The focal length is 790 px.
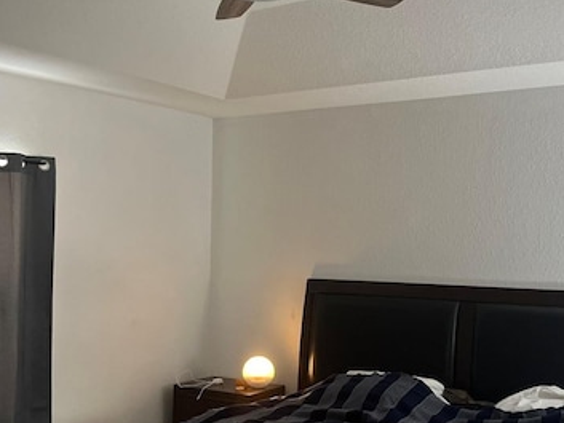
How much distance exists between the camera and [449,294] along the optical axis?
421cm

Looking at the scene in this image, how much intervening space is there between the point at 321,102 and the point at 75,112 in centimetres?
139

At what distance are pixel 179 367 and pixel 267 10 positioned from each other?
7.59 feet

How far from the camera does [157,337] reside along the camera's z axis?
4.84 metres

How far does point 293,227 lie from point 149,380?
1268 millimetres

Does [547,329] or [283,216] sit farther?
[283,216]

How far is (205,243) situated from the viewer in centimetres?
523

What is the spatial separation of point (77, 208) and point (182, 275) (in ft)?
3.14

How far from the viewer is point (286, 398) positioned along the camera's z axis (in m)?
4.09

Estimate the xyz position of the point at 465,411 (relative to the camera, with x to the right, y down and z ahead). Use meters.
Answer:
(0.84, 0.91, 3.60)

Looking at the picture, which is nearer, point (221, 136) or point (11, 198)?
point (11, 198)

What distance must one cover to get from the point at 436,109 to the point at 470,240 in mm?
758

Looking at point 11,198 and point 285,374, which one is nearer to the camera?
point 11,198

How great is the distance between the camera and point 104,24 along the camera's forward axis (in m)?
3.56

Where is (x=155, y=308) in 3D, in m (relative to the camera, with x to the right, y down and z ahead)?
(-0.76, 0.59, 4.83)

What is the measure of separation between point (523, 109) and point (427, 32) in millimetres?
767

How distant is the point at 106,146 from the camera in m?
4.50

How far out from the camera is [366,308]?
4.42 meters

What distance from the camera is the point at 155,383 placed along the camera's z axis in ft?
15.8

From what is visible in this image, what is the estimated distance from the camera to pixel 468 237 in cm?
428

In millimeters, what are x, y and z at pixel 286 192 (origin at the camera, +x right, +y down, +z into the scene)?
(31, -119, 4934)
